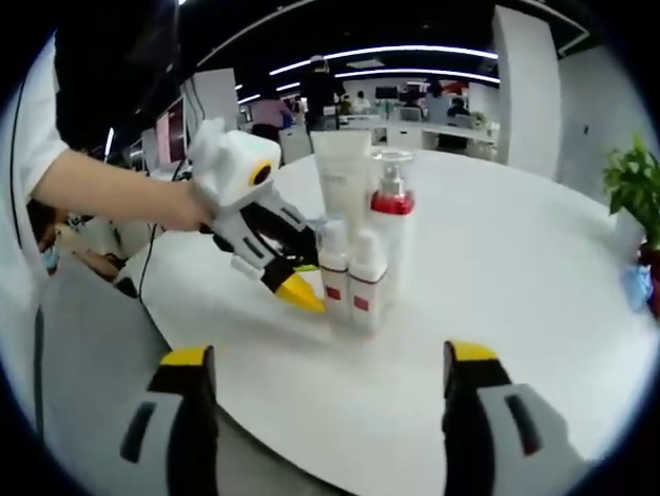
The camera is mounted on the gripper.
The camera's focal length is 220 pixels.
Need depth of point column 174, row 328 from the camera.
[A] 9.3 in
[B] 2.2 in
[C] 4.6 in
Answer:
[A] 9.3 in
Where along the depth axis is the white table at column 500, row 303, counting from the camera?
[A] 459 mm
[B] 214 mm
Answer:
[B] 214 mm
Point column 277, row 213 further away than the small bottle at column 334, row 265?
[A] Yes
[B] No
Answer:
[A] Yes
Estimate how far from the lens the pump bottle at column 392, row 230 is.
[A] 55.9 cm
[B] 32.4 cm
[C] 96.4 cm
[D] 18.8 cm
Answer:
[D] 18.8 cm
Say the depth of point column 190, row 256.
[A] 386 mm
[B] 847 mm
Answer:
[A] 386 mm
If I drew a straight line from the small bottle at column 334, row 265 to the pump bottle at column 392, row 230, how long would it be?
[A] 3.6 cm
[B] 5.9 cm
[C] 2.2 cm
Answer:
[B] 5.9 cm
